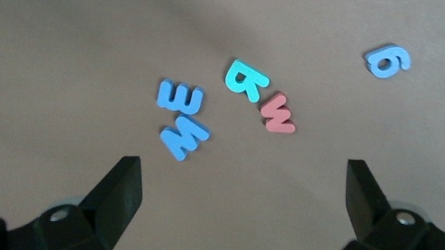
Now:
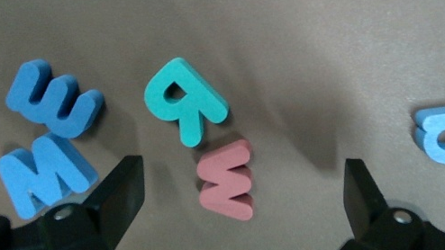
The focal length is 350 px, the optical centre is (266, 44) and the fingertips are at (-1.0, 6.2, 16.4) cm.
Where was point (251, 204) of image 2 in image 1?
[293, 123]
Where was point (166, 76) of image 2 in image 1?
[234, 70]
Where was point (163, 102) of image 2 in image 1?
[236, 84]
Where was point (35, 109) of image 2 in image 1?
[173, 103]
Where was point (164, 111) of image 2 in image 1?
[237, 88]
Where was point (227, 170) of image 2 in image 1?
[276, 109]
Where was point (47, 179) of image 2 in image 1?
[187, 137]
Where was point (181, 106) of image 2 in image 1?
[245, 83]
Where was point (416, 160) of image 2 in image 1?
[371, 79]
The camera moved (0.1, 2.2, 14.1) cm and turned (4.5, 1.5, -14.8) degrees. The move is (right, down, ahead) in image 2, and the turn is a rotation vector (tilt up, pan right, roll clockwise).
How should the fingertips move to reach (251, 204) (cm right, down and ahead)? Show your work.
In image 1: (293, 123)
Lens distortion: small
With the camera's turn undone = (293, 123) rotated by (-4.5, -1.5, 14.8) degrees = (259, 155)
Parallax in y = 155 - 204 = -49 px
Pixels from centre = 155 - 44 = 111 px
Depth = (focal length * move down - pixels from centre * move ahead) / parallax = (350 * 2.2 - 111 * 14.1) / (-49) = (770 - 1565.1) / (-49) = -795.1 / (-49) = 16.2 cm
Right of the camera = (x - centre x) * depth / focal length = (251 - 266) * 16.2 / 350 = -0.7 cm
Down from the camera = (y - centre y) * depth / focal length = (204 - 44) * 16.2 / 350 = 7.4 cm
Offset = (right, down, depth) - fingertips = (-0.7, 7.4, 16.2) - (-1.0, 6.2, 16.4) = (0.3, 1.2, -0.2) cm
If I closed now, would that point be between the fingertips? maybe
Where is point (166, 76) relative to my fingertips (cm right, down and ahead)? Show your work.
In image 1: (234, 70)
Lens distortion: small
With the camera's turn undone = (234, 70) rotated by (-4.5, -1.5, 14.8) degrees = (215, 87)
Parallax in x = 215 - 166 = 49 px
Pixels from centre = 215 - 266 = -51 px
Depth = (focal length * move right - pixels from centre * move ahead) / parallax = (350 * 0.1 - (-51) * 14.1) / 49 = (35 - (-719.1)) / 49 = 754.1 / 49 = 15.4 cm
Right of the camera = (x - centre x) * depth / focal length = (166 - 266) * 15.4 / 350 = -4.4 cm
Down from the camera = (y - centre y) * depth / focal length = (76 - 44) * 15.4 / 350 = 1.4 cm
Offset = (right, down, depth) - fingertips = (-4.4, 1.4, 15.4) - (-1.0, 6.2, 16.4) = (-3.4, -4.8, -1.0) cm
If I closed now, would that point be between the fingertips? no
